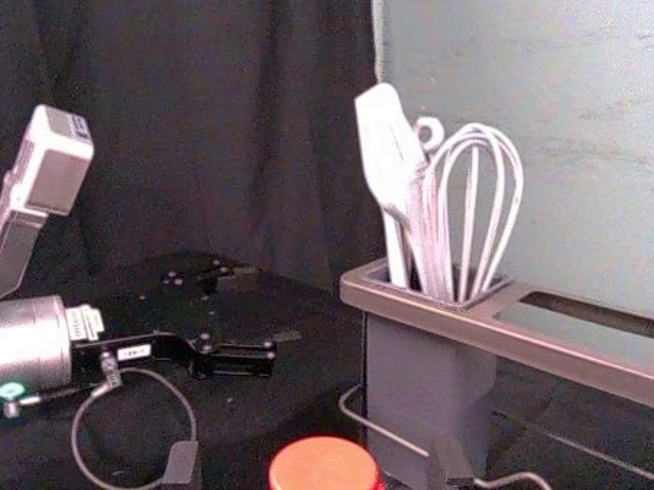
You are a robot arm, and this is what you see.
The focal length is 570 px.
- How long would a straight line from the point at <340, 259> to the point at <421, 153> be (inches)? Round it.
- 28 inches
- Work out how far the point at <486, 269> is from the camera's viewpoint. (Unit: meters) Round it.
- 0.29 meters
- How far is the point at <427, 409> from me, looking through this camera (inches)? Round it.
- 12 inches
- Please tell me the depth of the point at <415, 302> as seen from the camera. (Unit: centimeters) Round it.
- 29 centimeters
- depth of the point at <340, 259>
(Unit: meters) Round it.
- 1.02 meters
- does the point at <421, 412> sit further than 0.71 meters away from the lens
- No
